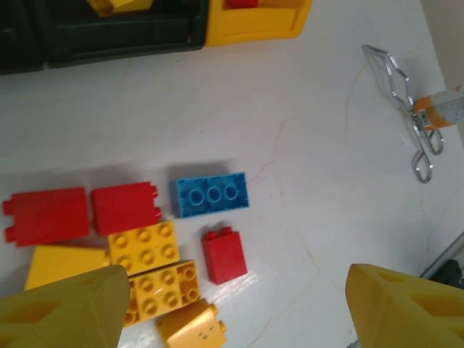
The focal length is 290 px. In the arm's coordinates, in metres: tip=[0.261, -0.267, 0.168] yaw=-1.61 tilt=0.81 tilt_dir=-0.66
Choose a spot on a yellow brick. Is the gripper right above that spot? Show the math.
Yellow brick: pixel (146, 249)
Spot straight below the gripper: (142, 251)
Gap right in the image ≈ 0.002 m
Gap up in the image ≈ 0.001 m
Image right, in the arm's axes = (cos(yaw), sin(yaw)) = (cos(-1.61), sin(-1.61)) = (-0.039, -0.999)
Image up, in the arm's axes = (-sin(yaw), cos(yaw)) = (0.999, -0.039)
Move = gap right * image right + gap up * image up = 0.002 * (-0.039, -0.999) + 0.001 * (0.999, -0.039) = (0.001, -0.002) m
New position = tip + move = (0.261, -0.267) + (0.001, -0.002) = (0.262, -0.269) m
Distance to move = sqrt(0.001^2 + (-0.002)^2) = 0.002 m
Lined up (within 0.02 m)? 0.002 < 0.02, so yes
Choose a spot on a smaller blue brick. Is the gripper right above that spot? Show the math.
Smaller blue brick: pixel (205, 195)
Spot straight below the gripper: (142, 251)
Gap right in the image ≈ 0.047 m
Gap up in the image ≈ 0.042 m
Image right, in the arm's axes = (cos(yaw), sin(yaw)) = (cos(-1.61), sin(-1.61)) = (-0.039, -0.999)
Image up, in the arm's axes = (-sin(yaw), cos(yaw)) = (0.999, -0.039)
Move = gap right * image right + gap up * image up = 0.047 * (-0.039, -0.999) + 0.042 * (0.999, -0.039) = (0.040, -0.049) m
New position = tip + move = (0.261, -0.267) + (0.040, -0.049) = (0.301, -0.316) m
Distance to move = sqrt(0.040^2 + (-0.049)^2) = 0.063 m
Lined up (within 0.02 m)? 0.063 >= 0.02, so no
